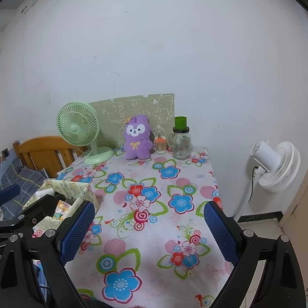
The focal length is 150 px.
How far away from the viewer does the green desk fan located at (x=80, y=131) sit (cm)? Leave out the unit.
57.5
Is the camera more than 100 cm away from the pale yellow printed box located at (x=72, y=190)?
no
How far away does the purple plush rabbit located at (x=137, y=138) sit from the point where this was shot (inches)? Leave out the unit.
26.5
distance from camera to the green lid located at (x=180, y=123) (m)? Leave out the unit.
0.591
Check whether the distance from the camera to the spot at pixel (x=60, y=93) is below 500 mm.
no
